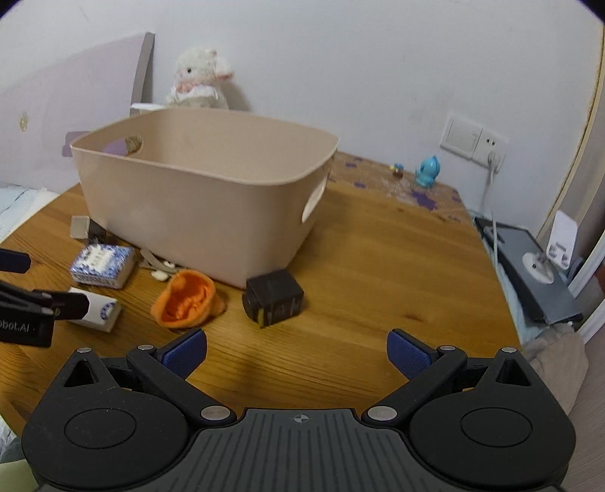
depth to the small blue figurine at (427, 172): 21.4 inches
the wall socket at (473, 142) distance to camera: 20.9 inches
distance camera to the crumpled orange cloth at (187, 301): 8.7 inches
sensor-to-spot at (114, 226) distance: 10.4 inches
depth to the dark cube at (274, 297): 8.8 inches
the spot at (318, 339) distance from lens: 9.4 inches
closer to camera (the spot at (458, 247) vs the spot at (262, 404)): the spot at (262, 404)
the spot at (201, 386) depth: 7.4 inches
